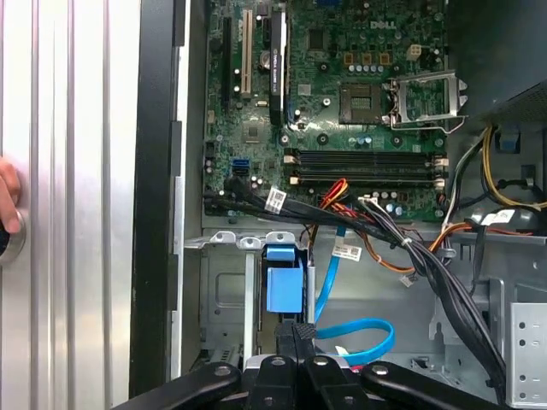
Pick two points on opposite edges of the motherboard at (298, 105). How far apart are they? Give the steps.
Real size ≈ 24.4 cm
Opposite edges: (207, 102), (456, 111)
Apparent size = sqrt((456 - 207)^2 + (111 - 102)^2) = 249 px
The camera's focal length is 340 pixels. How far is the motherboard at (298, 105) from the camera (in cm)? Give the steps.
Depth = focal length * real size / apparent size = 340 * 24.4 / 249 = 33.3 cm
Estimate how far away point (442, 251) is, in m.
0.315
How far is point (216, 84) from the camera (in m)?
0.348
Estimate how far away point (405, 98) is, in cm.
34.0
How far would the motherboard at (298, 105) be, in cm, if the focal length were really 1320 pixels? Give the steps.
Depth = focal length * real size / apparent size = 1320 * 24.4 / 249 = 129.3 cm
